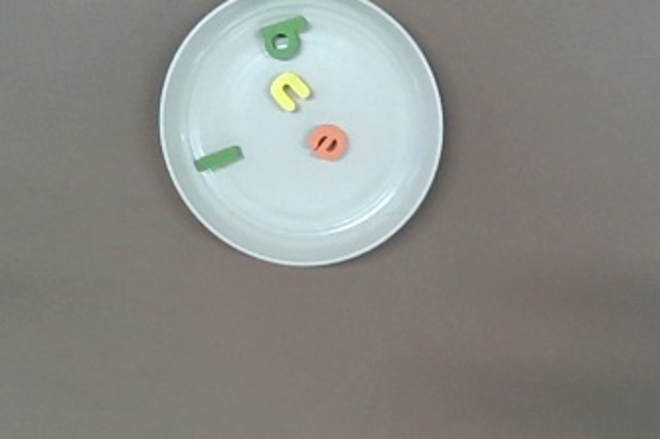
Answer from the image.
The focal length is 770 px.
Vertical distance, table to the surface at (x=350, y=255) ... 20mm.
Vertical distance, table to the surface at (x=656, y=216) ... 0mm.
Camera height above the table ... 569mm.
